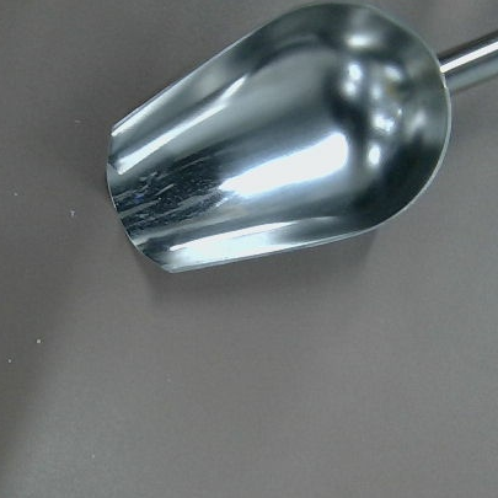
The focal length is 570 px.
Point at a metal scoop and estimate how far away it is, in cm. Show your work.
Position in the image: (282, 140)
Edges: (291, 11), (403, 209)
Size in the image = √((403 − 291)² + (209 − 11)²) = 227 px
Actual size ≈ 9.5 cm
Depth = focal length × actual size / size in the image = 570 × 9.5 / 227 = 23.9 cm
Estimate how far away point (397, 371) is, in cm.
28.2
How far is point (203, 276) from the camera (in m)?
0.27
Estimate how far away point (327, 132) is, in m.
0.25
